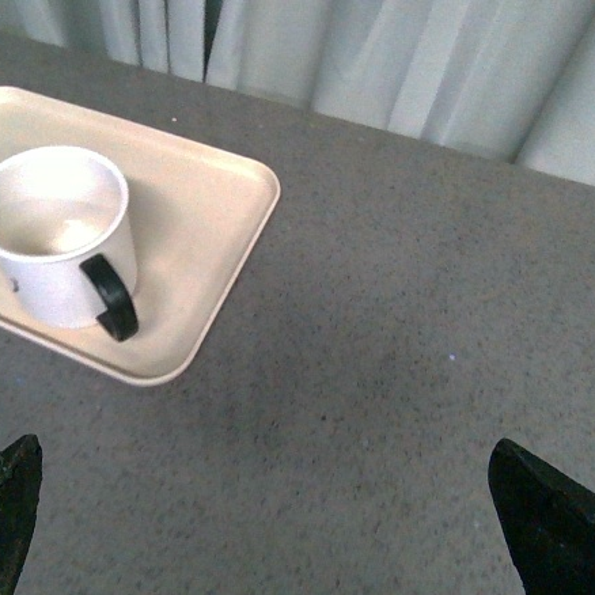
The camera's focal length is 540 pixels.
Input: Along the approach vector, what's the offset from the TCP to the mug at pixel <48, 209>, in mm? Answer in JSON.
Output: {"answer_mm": 288}
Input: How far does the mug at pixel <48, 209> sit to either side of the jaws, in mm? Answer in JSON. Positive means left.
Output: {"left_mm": 129}
